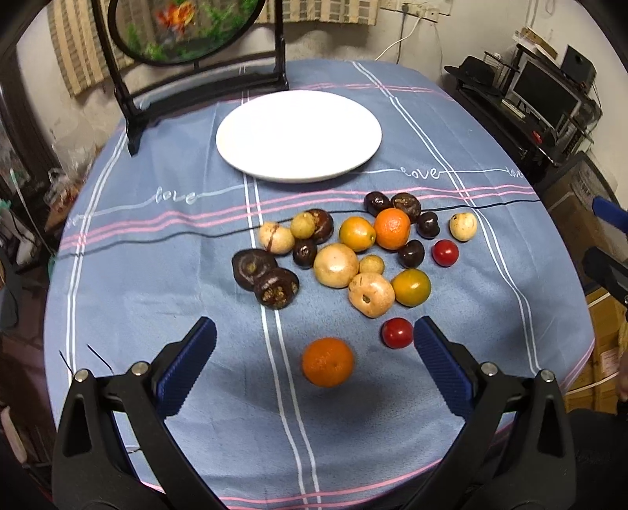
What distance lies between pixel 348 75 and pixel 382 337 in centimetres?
58.0

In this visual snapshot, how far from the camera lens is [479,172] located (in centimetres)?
33.5

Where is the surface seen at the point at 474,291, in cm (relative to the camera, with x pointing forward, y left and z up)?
(24.1, -19.4, -5.2)

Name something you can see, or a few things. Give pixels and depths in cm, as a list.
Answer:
- red cherry tomato (397,332): 20.4 cm
- white plate (298,135): 36.1 cm
- blue cloth (157,275): 24.2 cm

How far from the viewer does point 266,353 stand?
21.1 centimetres

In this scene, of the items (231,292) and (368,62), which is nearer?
(231,292)

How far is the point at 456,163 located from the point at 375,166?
156mm

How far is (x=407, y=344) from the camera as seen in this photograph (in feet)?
0.67

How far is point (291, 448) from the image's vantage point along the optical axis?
0.16 metres

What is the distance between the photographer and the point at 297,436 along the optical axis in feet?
0.56

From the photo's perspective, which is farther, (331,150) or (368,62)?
(368,62)

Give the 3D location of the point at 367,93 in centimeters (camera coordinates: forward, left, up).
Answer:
(43.6, -11.8, 33.9)

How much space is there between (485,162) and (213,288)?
491mm

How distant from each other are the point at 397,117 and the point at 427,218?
256 millimetres

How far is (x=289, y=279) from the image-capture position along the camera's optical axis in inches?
8.90

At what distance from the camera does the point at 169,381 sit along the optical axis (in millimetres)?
62

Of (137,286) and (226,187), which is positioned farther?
(226,187)

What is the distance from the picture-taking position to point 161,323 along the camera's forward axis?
0.22 metres
